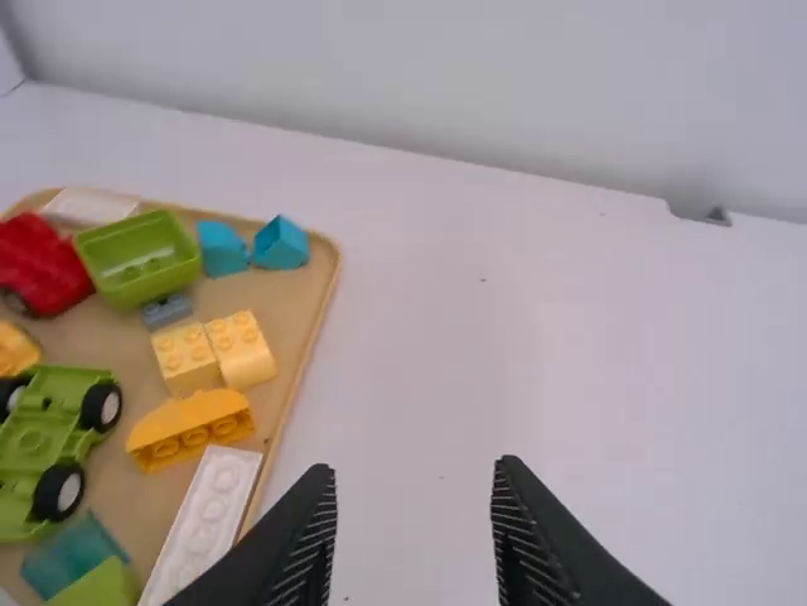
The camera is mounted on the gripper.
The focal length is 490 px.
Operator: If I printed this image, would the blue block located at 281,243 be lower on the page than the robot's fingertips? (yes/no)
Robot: No.
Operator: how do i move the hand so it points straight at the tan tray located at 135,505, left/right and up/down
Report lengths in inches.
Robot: 6.0 inches left, 5.5 inches down.
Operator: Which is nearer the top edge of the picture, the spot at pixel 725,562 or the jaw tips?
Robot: The jaw tips.
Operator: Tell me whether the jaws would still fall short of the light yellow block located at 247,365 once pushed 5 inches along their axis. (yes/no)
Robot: Yes.
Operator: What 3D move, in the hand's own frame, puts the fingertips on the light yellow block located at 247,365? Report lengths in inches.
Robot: 4.2 inches left, 3.9 inches down, 7.7 inches forward.
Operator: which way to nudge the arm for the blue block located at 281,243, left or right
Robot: Left.
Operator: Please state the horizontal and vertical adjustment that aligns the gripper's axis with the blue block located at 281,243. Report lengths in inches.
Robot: 4.0 inches left, 1.9 inches down.
